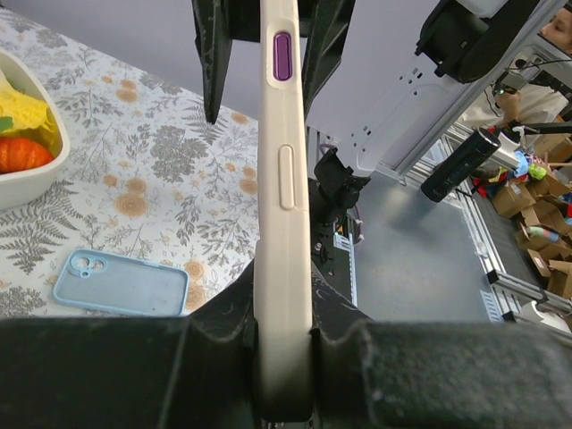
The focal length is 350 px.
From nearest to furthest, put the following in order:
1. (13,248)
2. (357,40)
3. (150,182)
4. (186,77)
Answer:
(13,248)
(150,182)
(357,40)
(186,77)

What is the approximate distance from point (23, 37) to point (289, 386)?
86.3 cm

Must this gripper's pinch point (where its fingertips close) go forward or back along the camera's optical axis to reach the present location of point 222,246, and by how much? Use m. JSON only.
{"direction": "forward", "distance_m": 0.404}

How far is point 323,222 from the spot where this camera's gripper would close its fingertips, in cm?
51.8

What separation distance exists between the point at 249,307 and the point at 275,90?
59 mm

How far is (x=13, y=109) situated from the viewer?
0.423m

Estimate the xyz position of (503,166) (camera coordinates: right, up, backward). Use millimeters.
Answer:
(860, 203, -1373)

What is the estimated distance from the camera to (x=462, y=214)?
3.173 ft

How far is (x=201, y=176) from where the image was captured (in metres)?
0.631

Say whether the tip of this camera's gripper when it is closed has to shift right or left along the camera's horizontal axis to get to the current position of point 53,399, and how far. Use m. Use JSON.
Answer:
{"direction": "left", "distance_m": 0.018}

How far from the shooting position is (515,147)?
132.2 centimetres

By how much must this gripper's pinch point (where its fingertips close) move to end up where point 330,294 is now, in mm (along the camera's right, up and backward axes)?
(14, -2, 51)

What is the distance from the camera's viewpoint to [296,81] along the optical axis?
0.099 m

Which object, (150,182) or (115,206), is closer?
(115,206)

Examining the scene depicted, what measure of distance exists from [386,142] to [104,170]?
1.461 ft

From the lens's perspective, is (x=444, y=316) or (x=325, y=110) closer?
(x=444, y=316)

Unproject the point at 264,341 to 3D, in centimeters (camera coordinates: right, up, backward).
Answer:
(-0.5, -2.8, -7.7)

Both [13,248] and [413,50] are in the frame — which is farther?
[413,50]

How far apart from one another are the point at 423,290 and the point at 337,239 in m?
0.201

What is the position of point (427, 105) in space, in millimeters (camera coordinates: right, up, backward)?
(199, 160, -490)

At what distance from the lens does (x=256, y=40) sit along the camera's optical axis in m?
0.231

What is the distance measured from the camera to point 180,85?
0.836 meters

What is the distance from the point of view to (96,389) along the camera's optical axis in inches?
1.18

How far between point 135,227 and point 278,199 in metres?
0.477

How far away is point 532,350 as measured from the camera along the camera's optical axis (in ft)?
0.106

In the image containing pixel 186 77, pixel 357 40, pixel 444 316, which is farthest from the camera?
pixel 186 77

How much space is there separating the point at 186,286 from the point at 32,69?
502mm
